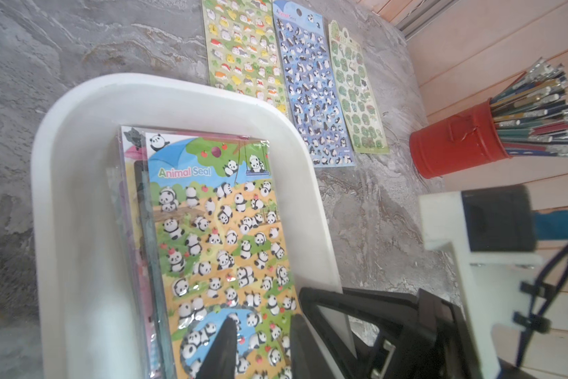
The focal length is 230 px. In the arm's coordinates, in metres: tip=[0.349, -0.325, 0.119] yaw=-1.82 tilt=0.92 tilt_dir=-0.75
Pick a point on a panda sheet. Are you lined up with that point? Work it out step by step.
Panda sheet: at (227, 277)
Spot straight below the gripper: (214, 307)
Offset right in the image ~ 0.007 m
Offset up in the image ~ 0.016 m
Image right, in the arm's axes = (cos(yaw), sin(yaw)) = (cos(-1.82), sin(-1.82)) = (-0.247, -0.969)
Image up, in the arm's axes = (-sin(yaw), cos(yaw)) = (0.969, -0.247)
Move = offset right * image right + offset up * image up = 0.007 * (-0.247, -0.969) + 0.016 * (0.969, -0.247) = (0.014, -0.011) m
Goal = tip + move = (0.349, -0.325) + (0.014, -0.011) = (0.363, -0.336) m
Distance to move = sqrt(0.014**2 + (-0.011)**2) = 0.018 m
Lined up (within 0.02 m)? 0.018 < 0.02, so yes
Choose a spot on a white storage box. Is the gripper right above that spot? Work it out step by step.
White storage box: at (92, 359)
Spot straight below the gripper: (214, 307)
Offset right in the image ~ -0.058 m
Offset up in the image ~ -0.027 m
Image right, in the arm's axes = (cos(yaw), sin(yaw)) = (cos(-1.82), sin(-1.82)) = (-0.247, -0.969)
Image up, in the arm's axes = (-sin(yaw), cos(yaw)) = (0.969, -0.247)
Move = offset right * image right + offset up * image up = -0.058 * (-0.247, -0.969) + (-0.027) * (0.969, -0.247) = (-0.012, 0.063) m
Goal = tip + move = (0.349, -0.325) + (-0.012, 0.063) = (0.337, -0.262) m
Distance to move = sqrt((-0.012)**2 + 0.063**2) = 0.064 m
Lined up (within 0.02 m)? 0.064 >= 0.02, so no
